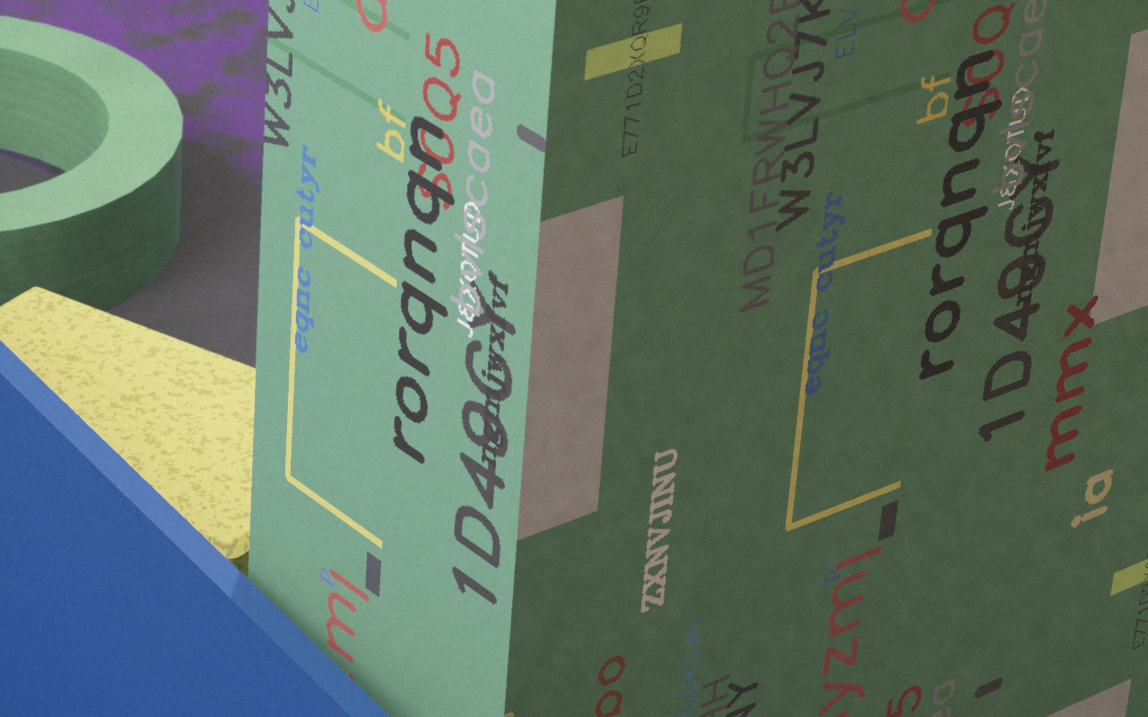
Judging by eye, the spot at <456, 313> is 22 in from the camera.
The spot at <354, 240> has a depth from the camera of 23 in.
Taking depth into account, the spot at <202, 228> and the spot at <456, 313> are 12 in apart.
The spot at <378, 258> sits 23 in from the camera.
The spot at <1074, 534> sits 26 in from the camera.
The z-distance from the camera to the spot at <940, 481> is 25 in.
From the lens, the spot at <572, 252> is about 22 in away.
From the spot at <940, 481> to the spot at <354, 240> it is 4 in.
